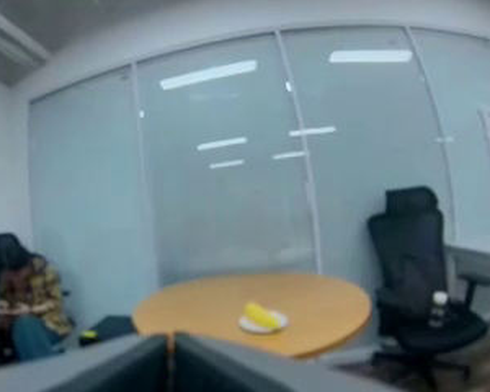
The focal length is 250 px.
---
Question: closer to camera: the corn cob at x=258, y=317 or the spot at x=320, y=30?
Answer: corn cob at x=258, y=317

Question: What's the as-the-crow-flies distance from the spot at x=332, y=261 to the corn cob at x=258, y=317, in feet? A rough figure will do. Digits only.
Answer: 3

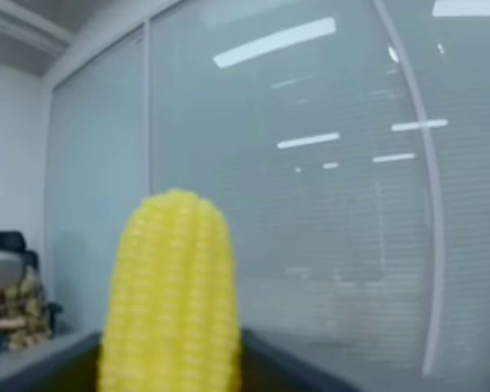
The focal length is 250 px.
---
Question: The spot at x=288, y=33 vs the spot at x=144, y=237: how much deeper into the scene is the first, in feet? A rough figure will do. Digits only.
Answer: 3

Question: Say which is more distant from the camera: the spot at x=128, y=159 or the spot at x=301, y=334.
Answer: spot at x=128, y=159

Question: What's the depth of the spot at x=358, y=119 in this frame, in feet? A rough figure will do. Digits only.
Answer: 3

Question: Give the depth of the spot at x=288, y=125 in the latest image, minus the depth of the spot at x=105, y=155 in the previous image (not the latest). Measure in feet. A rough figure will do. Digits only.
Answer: -2

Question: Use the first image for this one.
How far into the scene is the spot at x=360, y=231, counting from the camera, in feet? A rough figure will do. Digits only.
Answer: 5

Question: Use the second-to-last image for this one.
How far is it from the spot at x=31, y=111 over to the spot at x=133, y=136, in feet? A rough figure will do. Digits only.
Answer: 4

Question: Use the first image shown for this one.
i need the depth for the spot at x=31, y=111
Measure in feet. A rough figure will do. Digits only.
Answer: 5

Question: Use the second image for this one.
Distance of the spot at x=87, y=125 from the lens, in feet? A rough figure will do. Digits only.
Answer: 4

